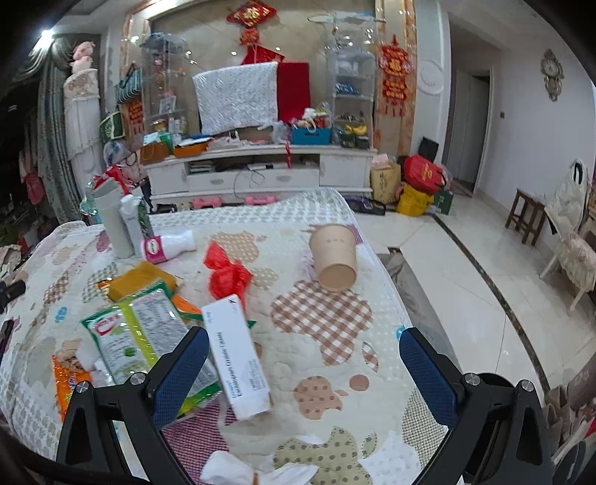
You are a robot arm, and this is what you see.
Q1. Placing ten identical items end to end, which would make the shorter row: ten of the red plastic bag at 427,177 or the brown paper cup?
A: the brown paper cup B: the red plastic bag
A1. A: the brown paper cup

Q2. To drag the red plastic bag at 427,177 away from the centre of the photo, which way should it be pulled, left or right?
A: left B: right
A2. B: right

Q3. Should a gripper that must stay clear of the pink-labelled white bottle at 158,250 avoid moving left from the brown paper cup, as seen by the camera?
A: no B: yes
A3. B: yes

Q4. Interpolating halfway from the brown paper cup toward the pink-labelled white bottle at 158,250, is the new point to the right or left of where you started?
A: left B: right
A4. A: left

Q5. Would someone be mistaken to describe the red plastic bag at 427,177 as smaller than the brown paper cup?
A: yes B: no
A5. A: yes

